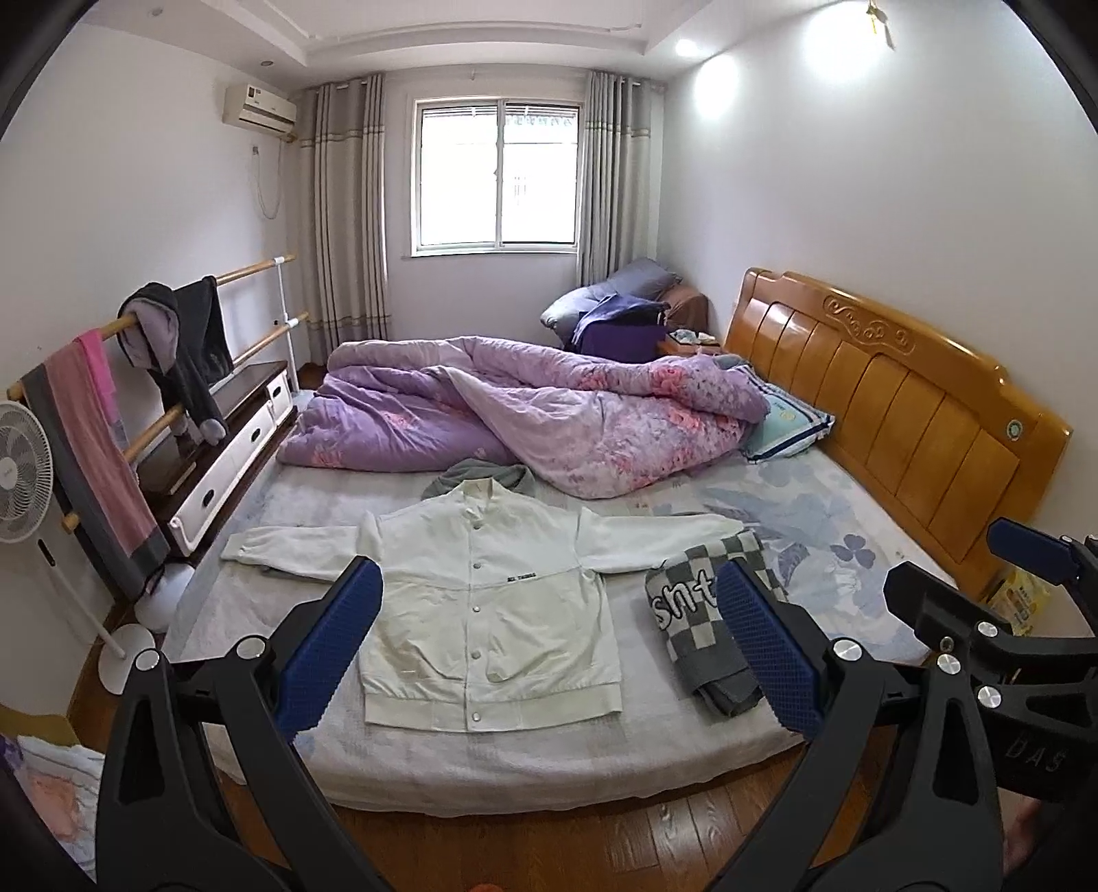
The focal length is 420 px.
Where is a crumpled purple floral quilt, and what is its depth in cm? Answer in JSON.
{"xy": [550, 412], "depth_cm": 135.9}
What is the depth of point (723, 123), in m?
2.349
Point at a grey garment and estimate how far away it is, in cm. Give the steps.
Location: (481, 474)
Endpoints: (435, 479), (533, 476)
Apparent size = sqrt((533 - 435)^2 + (479 - 476)^2) = 98 px
Actual size: about 30.2 cm
Distance from the camera = focal length * actual size / apparent size = 420 * 30.2 / 98 = 129.4 cm
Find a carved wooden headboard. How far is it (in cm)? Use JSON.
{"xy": [893, 385], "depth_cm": 121.4}
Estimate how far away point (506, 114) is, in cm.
321.6
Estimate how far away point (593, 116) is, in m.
3.156
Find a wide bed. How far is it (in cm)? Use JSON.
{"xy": [481, 769], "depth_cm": 58.2}
